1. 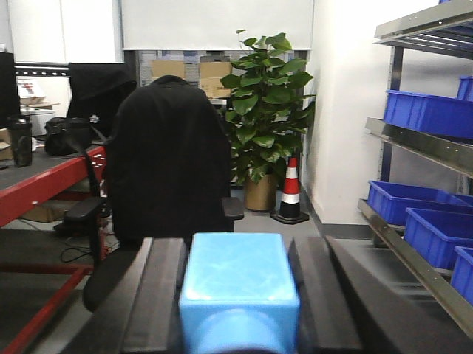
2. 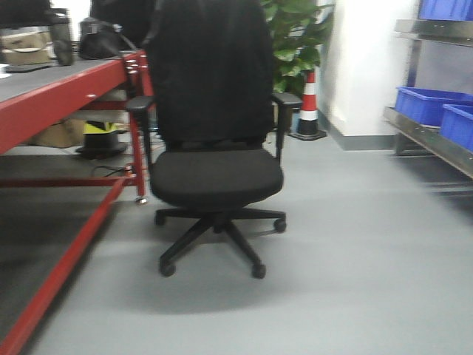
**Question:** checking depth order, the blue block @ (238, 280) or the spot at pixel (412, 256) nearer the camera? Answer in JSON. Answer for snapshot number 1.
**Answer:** {"value": "blue block @ (238, 280)"}

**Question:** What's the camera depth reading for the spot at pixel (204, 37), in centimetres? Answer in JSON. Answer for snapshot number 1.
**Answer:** {"value_cm": 311}

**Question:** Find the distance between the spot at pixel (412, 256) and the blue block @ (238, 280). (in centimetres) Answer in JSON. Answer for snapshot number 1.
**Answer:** {"value_cm": 184}

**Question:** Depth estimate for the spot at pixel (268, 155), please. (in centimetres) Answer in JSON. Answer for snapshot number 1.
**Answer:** {"value_cm": 272}

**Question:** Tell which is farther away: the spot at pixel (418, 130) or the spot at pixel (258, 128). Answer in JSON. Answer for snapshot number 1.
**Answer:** {"value": "spot at pixel (258, 128)"}

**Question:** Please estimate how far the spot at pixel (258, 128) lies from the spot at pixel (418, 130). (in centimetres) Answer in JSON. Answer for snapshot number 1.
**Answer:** {"value_cm": 130}

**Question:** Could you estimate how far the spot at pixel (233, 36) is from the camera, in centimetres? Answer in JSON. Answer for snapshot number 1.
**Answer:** {"value_cm": 309}

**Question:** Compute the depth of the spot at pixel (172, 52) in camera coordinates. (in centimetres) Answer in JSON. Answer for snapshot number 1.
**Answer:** {"value_cm": 319}

